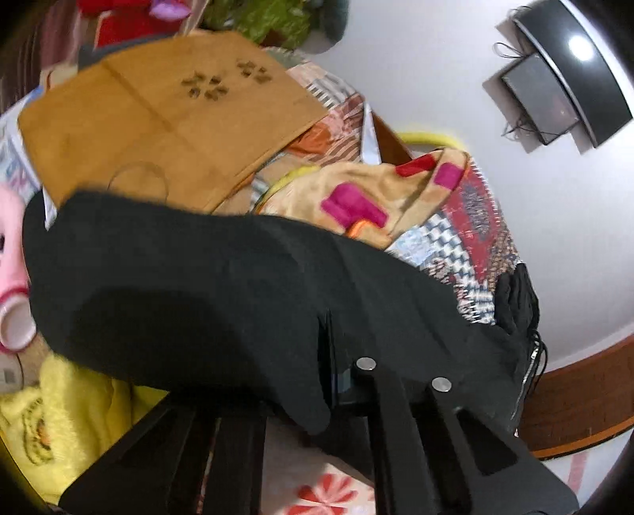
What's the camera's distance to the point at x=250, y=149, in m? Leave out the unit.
0.303

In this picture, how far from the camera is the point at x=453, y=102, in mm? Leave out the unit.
854

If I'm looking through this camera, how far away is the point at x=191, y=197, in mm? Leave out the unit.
235

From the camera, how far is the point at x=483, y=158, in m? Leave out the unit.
0.937

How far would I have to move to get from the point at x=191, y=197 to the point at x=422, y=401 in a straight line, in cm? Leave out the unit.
26.7

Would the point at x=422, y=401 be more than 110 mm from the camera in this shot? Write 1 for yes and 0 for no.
0

